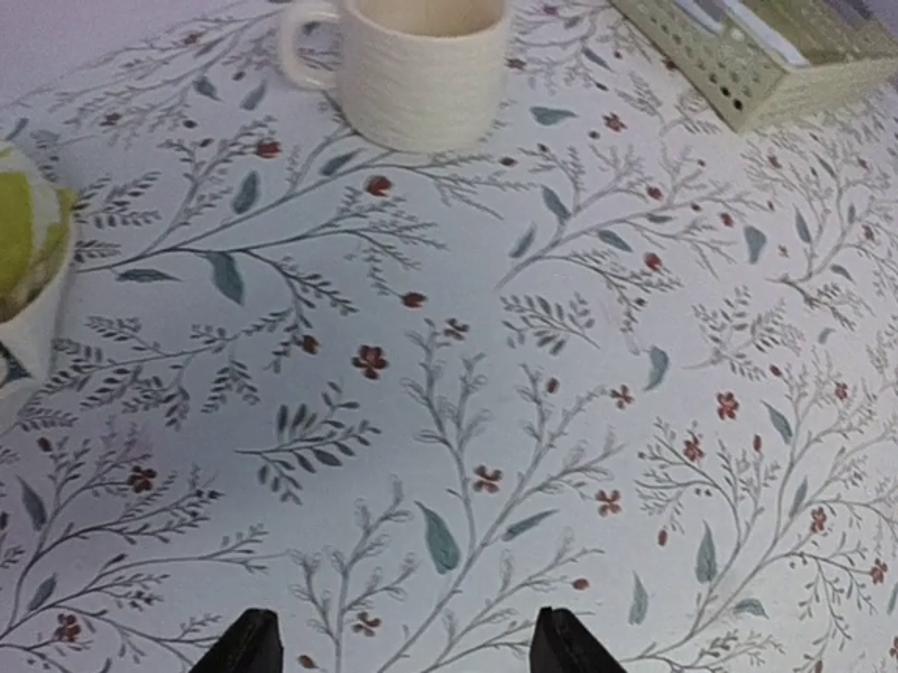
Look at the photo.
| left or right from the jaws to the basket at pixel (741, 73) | right |
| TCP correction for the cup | right by 0.6 cm / up by 11.3 cm |
